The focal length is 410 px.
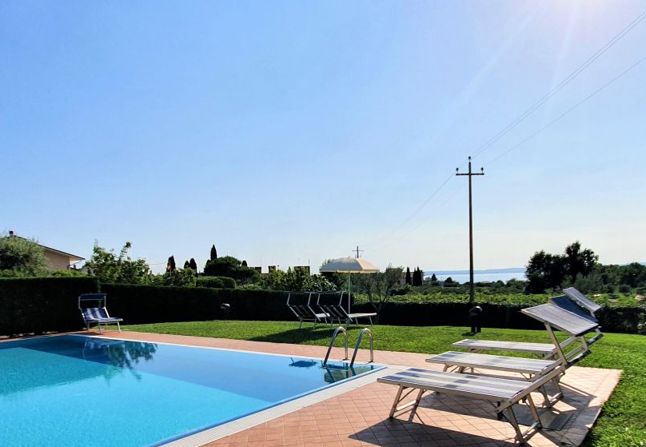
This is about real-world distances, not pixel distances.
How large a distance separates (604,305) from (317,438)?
15.0m

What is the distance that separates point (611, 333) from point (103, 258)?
2411cm

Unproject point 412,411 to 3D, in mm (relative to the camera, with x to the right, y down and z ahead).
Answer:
(1092, 2330, 4810)

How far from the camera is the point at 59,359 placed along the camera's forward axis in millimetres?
10558

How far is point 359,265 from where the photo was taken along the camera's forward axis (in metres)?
13.8

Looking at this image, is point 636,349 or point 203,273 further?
point 203,273

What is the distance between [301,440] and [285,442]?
177 millimetres

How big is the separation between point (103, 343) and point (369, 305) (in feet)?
36.8

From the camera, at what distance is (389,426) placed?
451cm

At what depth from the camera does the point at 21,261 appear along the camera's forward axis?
23.0 metres

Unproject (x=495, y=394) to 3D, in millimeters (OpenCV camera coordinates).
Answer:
(1666, 1676, 3811)

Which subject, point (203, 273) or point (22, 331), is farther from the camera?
point (203, 273)

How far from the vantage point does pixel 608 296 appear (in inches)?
651

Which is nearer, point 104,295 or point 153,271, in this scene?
point 104,295

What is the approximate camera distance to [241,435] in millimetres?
4377

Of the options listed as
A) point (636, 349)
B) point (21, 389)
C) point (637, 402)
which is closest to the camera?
point (637, 402)

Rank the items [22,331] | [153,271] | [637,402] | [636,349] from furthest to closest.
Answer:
[153,271]
[22,331]
[636,349]
[637,402]

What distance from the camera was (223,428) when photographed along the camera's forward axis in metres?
4.60

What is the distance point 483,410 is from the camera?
16.3ft

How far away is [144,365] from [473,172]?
17.1 metres

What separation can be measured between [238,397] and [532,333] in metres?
9.42

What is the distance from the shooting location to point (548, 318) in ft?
14.9

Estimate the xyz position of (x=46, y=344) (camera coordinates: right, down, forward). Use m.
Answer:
(-8.92, 3.97, 12.87)
